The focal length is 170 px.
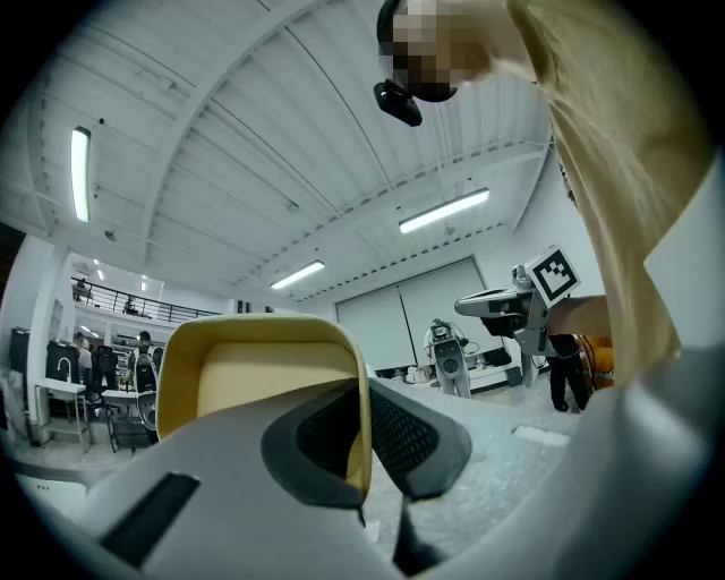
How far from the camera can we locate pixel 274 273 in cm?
316.5

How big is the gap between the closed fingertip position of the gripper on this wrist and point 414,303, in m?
3.744

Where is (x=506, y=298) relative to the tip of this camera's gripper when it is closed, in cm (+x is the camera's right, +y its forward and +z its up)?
(22.3, 11.6, 4.3)

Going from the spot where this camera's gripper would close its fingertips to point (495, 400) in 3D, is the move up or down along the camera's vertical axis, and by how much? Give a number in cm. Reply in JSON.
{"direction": "down", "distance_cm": 163.4}

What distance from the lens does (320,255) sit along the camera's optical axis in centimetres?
295.1

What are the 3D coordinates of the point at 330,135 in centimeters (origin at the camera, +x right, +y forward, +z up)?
(-27.8, 117.8, 137.6)

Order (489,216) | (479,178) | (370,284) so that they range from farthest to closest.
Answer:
(370,284) > (489,216) > (479,178)

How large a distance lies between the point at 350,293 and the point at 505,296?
404.0 centimetres

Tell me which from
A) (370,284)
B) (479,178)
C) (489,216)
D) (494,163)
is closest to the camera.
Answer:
(494,163)

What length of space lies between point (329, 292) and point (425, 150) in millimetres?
3776

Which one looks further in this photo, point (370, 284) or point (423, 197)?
point (370, 284)

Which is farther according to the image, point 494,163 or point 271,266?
point 271,266

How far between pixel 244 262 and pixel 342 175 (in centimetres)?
222.8

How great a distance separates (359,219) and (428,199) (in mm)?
1011

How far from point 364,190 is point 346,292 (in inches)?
109.26

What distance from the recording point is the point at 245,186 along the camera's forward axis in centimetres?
142.0

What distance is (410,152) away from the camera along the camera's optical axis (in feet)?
4.726

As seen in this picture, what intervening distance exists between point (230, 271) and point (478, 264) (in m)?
4.832

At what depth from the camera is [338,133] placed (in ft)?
3.842

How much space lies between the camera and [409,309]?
12.129 feet

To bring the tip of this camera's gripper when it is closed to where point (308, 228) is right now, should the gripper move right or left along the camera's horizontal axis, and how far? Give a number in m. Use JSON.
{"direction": "left", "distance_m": 0.753}

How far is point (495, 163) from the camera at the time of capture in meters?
1.380

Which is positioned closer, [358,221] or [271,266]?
[358,221]

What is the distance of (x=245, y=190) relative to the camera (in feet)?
4.823

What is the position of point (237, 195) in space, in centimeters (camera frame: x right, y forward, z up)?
(-136.3, 148.6, 106.1)

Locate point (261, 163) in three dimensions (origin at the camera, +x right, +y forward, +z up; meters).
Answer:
(-0.953, 1.257, 1.217)

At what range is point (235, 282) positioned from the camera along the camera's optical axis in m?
3.144
